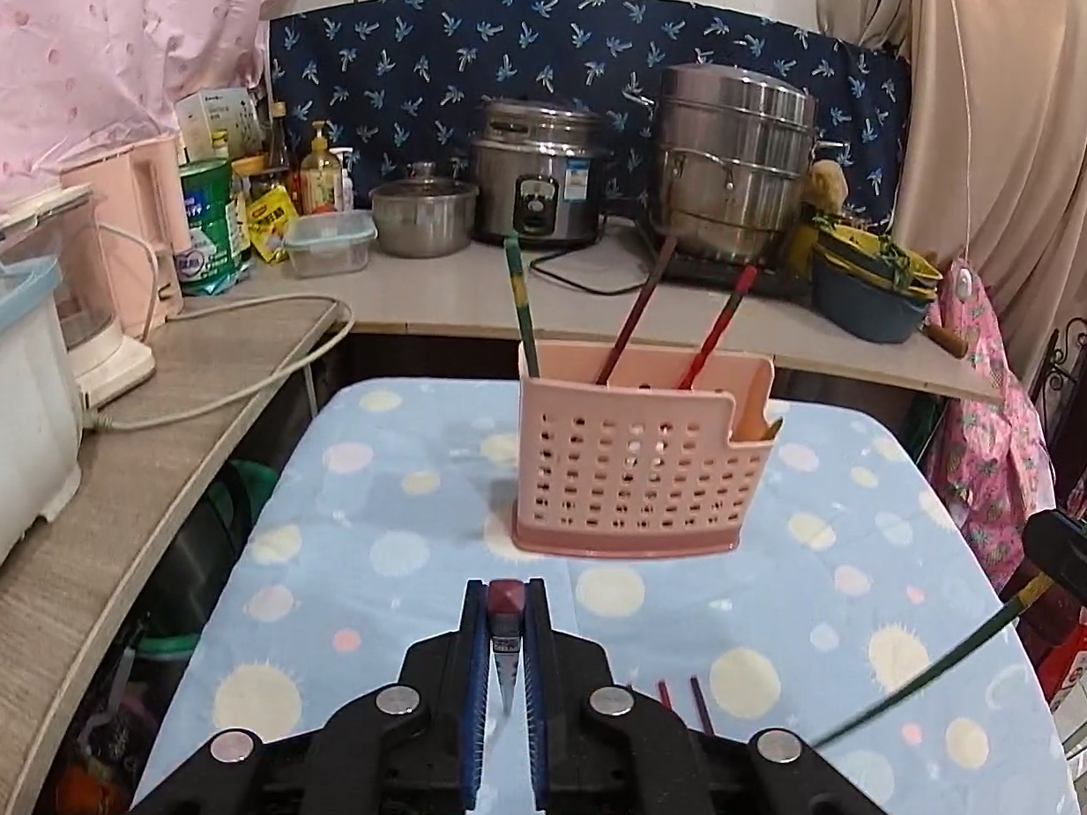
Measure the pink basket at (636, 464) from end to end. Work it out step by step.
True span: about 16.1 cm
Edges: (638, 559), (653, 346)
Apparent span = sqrt((653 - 638)^2 + (559 - 346)^2) = 214 px
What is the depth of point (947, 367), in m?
0.69
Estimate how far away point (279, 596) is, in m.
0.36
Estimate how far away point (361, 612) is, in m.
0.36
